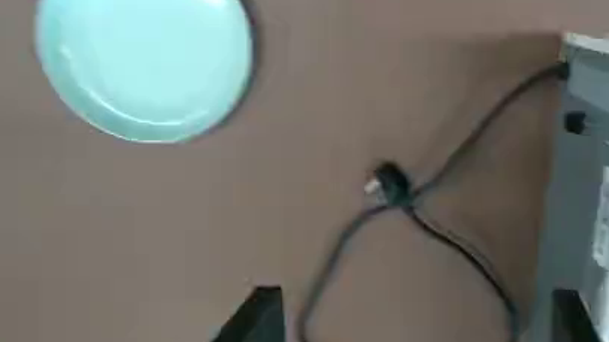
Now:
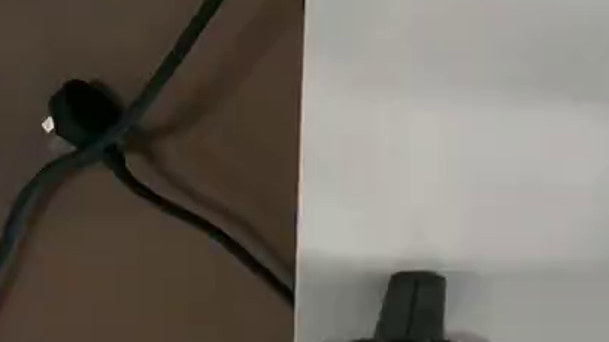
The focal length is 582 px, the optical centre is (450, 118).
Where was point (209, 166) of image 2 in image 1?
[455, 211]
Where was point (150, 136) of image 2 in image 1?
[421, 194]
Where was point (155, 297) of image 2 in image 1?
[413, 296]
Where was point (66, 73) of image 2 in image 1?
[378, 157]
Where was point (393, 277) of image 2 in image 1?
on the gripper
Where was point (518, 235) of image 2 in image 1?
out of view
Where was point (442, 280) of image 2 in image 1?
on the gripper
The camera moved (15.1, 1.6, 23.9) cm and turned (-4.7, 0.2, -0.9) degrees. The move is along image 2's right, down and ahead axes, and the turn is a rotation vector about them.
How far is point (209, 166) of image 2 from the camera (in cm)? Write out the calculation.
In image 1: (455, 211)
Lens distortion: small
Without the rotation = (455, 211) rotated by (4.7, -0.2, 0.9) degrees = (452, 163)
Disparity in x = 452 - 209 = 243 px
Pixels from centre = 452 - 450 = 2 px
Depth = (focal length × move right - pixels from centre × move ahead) / disparity = (582 × 15.1 - 2 × 23.9) / 243 = (8788.2 - 47.8) / 243 = 8740.4 / 243 = 36.0 cm
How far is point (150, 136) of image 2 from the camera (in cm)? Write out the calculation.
In image 1: (421, 194)
Lens distortion: small
Without the rotation = (421, 194) rotated by (4.7, -0.2, 0.9) degrees = (418, 145)
Disparity in x = 418 - 150 = 268 px
Pixels from centre = 418 - 450 = -32 px
Depth = (focal length × move right - pixels from centre × move ahead) / disparity = (582 × 15.1 - (-32) × 23.9) / 268 = (8788.2 - (-764.8)) / 268 = 9553 / 268 = 35.6 cm
